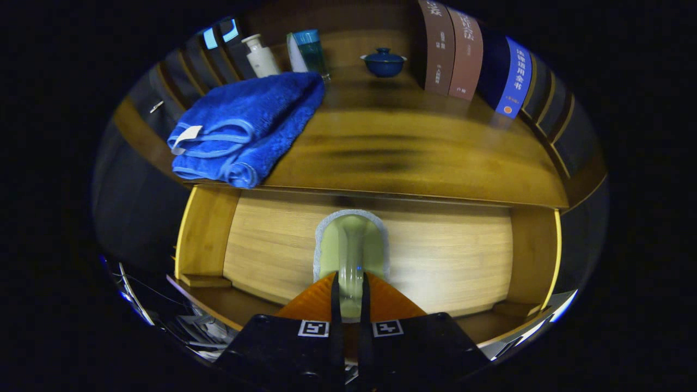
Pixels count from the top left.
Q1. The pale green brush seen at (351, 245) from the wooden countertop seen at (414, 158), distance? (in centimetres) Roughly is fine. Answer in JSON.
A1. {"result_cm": 11}

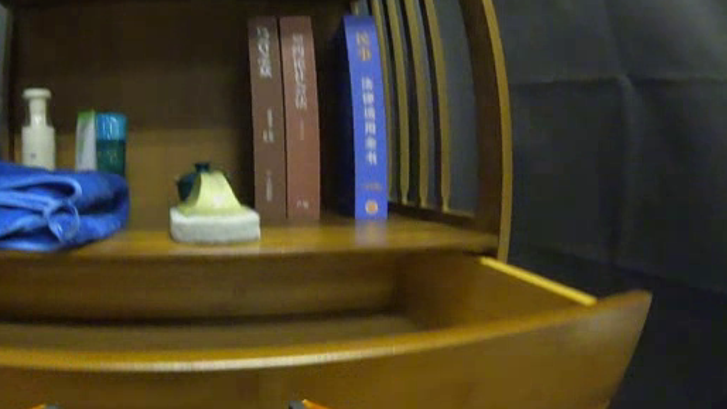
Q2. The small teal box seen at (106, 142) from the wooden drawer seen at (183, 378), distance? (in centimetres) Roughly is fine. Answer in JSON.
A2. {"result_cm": 44}

